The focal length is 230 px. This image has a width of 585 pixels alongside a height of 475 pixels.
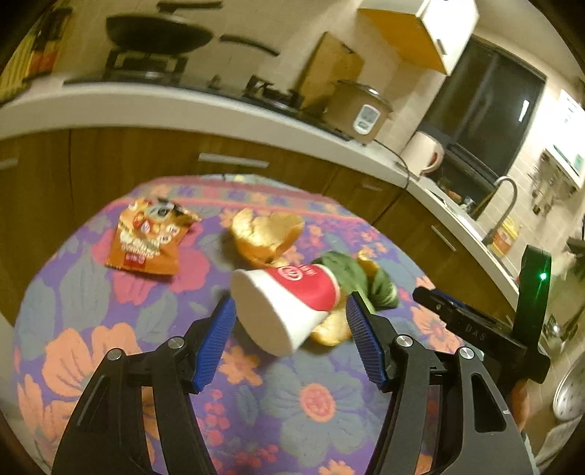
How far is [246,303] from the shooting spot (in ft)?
0.540

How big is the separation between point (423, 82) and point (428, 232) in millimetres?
995

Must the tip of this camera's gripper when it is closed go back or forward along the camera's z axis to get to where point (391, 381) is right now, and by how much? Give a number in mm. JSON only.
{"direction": "back", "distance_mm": 69}

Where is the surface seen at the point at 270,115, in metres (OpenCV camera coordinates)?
(-0.041, -0.234, 0.368)

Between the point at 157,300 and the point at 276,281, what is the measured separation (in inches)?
4.09

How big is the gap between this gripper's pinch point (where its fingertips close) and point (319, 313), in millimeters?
51

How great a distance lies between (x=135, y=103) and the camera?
0.670 feet

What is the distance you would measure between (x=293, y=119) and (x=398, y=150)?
1.161 meters

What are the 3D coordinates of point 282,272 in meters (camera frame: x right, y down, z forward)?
(-0.009, 0.025, 0.181)

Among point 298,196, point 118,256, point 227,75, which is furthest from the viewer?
point 227,75

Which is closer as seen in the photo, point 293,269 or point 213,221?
point 293,269

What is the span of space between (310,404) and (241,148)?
1.278 ft

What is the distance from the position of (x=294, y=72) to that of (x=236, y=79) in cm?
27.6

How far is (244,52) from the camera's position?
636 mm

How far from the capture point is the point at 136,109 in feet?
0.695

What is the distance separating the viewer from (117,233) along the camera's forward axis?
166mm

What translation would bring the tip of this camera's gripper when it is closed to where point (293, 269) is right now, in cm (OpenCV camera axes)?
(0.1, -1.1, 6.2)

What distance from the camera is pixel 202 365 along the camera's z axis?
69mm

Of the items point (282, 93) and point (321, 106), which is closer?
point (282, 93)

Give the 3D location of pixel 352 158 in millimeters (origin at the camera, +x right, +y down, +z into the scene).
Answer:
(155, -218, 543)

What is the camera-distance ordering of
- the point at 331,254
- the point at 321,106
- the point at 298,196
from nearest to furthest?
the point at 331,254, the point at 298,196, the point at 321,106

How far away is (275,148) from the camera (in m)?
0.411

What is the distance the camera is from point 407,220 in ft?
2.812

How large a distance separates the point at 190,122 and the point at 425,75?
1.425m

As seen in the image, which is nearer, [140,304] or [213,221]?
[140,304]

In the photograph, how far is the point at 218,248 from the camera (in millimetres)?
236

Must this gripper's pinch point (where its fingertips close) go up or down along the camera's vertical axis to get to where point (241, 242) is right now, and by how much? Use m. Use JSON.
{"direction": "up", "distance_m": 0.035}
